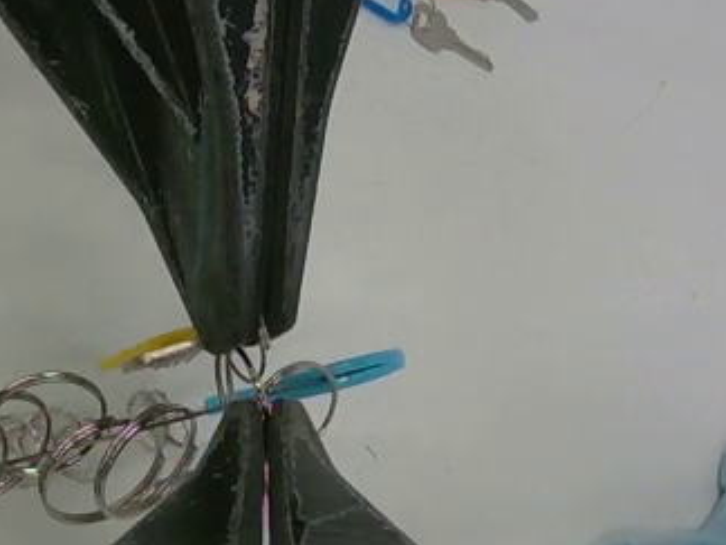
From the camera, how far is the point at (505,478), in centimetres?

40.5

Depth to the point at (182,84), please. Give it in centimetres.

12.9

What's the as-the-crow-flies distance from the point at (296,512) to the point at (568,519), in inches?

14.0

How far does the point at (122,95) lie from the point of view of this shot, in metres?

0.147

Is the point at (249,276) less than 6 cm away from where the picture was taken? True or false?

False

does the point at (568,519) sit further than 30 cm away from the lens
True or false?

True

